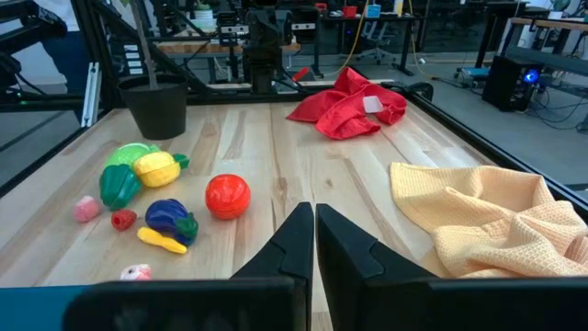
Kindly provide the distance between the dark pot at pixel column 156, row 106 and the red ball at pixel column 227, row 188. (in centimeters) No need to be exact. about 26 cm
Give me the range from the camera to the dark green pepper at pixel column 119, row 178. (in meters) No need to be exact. about 0.37 m
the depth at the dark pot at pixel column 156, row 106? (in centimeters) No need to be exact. about 51 cm
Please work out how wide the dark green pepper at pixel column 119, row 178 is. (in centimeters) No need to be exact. about 5 cm
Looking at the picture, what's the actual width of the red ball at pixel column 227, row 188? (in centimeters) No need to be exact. about 5 cm
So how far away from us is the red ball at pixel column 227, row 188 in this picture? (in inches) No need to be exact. about 14 in
